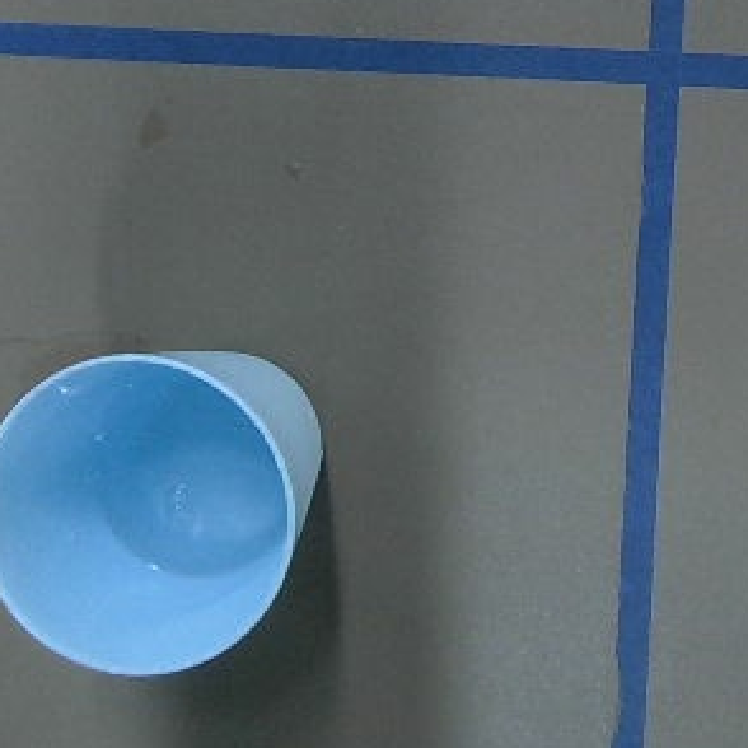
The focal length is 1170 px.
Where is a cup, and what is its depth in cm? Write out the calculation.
Position in the image: (148, 479)
Endpoints: (148, 354), (148, 672)
Size in the image = 672 − 354 = 318 px
Actual size ≈ 8.9 cm
Distance = focal length × actual size / size in the image = 1170 × 8.9 / 318 = 32.7 cm
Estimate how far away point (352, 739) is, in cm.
36.4
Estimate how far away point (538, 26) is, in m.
0.355
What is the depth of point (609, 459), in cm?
35.8
